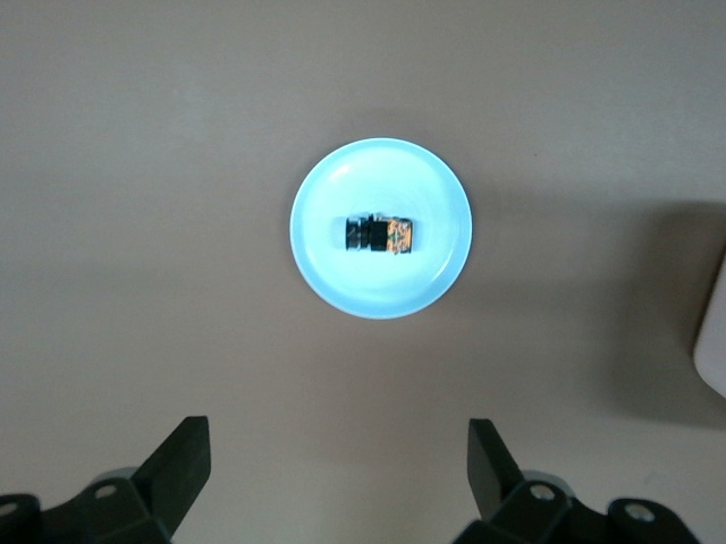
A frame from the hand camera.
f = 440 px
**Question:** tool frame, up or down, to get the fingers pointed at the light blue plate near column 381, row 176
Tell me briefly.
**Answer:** You'd move up.

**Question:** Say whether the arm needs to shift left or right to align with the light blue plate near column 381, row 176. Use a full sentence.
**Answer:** To line up with the light blue plate near column 381, row 176, the gripper must shift right.

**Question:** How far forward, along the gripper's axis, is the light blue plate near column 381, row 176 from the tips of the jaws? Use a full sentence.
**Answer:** To be level with the light blue plate near column 381, row 176, the gripper must still advance 29.3 centimetres.

